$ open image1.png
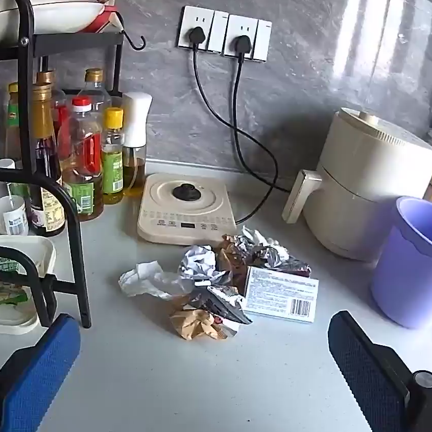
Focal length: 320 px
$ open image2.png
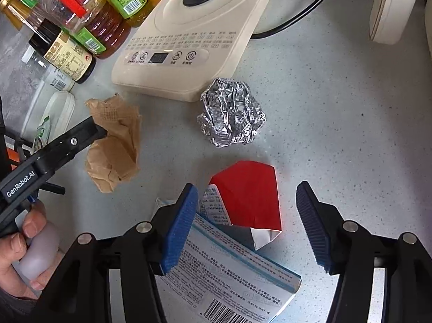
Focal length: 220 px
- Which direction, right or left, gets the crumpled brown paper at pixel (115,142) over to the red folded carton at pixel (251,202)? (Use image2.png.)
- Right.
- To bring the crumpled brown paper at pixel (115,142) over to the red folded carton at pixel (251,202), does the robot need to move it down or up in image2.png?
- Down.
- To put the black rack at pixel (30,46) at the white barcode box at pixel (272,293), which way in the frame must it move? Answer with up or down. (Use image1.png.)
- Down.
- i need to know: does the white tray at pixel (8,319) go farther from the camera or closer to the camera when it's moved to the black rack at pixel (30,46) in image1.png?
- Closer.
